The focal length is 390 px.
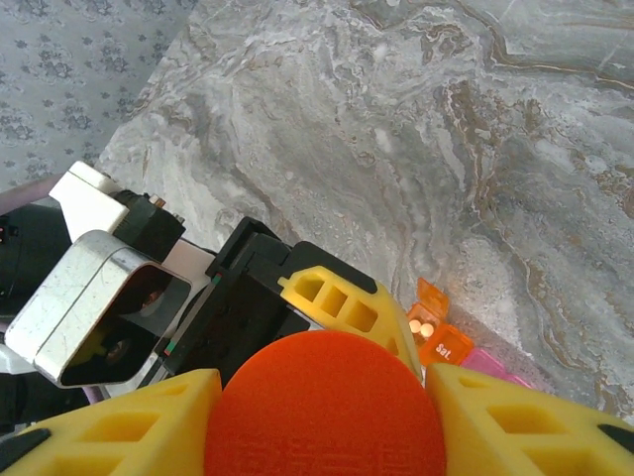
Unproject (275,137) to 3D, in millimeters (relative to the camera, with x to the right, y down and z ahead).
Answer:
(-52, -124, 474)

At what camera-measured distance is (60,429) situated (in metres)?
0.064

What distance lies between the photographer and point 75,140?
0.662 meters

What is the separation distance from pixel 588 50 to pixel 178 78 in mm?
527

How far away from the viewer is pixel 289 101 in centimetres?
47.7

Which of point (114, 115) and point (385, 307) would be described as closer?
point (385, 307)

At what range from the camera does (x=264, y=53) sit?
52.1 centimetres

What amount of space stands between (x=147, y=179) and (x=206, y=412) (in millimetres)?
552

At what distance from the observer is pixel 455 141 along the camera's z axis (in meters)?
0.369

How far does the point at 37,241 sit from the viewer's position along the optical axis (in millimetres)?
174

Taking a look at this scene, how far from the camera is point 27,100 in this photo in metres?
0.586

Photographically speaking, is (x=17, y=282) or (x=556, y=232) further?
(x=556, y=232)

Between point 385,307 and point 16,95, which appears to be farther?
point 16,95

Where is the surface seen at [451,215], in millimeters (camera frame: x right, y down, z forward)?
(122, -21, 354)

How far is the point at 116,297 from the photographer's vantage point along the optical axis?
122mm

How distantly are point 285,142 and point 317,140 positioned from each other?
44 mm

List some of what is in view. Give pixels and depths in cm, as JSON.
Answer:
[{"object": "orange cap", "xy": [327, 407], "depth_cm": 7.9}]

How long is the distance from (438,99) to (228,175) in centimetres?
26.5
